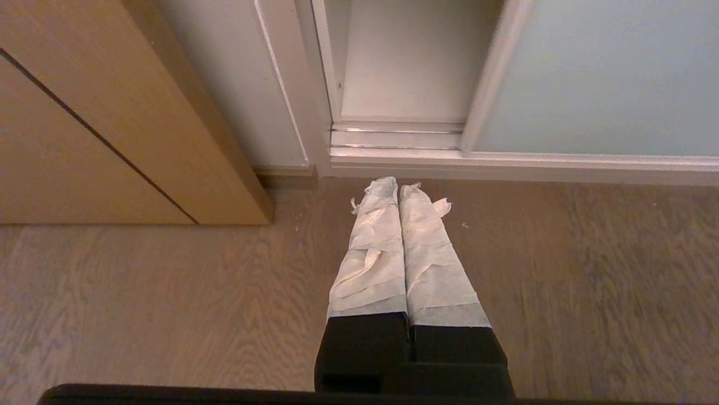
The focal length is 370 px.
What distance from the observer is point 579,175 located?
77.0 centimetres

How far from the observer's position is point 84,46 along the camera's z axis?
13.82 inches

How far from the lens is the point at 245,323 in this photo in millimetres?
687

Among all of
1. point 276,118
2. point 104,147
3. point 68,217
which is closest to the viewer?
point 104,147

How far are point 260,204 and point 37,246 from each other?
1.716ft

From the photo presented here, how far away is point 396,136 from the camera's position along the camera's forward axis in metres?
0.771

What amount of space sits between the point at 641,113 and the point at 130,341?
1.014m

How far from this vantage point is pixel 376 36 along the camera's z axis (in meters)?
0.888

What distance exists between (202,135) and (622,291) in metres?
0.778

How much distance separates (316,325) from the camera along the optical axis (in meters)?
0.680

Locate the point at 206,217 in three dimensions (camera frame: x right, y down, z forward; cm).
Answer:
(-30.6, 1.9, 72.2)

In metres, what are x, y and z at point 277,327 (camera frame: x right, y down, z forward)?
(-0.156, 0.223, 0.682)

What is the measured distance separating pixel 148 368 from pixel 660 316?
94.7cm

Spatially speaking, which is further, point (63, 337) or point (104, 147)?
point (63, 337)

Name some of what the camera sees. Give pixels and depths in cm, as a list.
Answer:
- door (606, 73): 54.8 cm
- light wooden cabinet (112, 112): 43.6 cm

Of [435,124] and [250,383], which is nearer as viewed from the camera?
[250,383]

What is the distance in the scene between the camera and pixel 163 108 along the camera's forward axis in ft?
1.409

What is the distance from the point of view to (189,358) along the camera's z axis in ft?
2.188
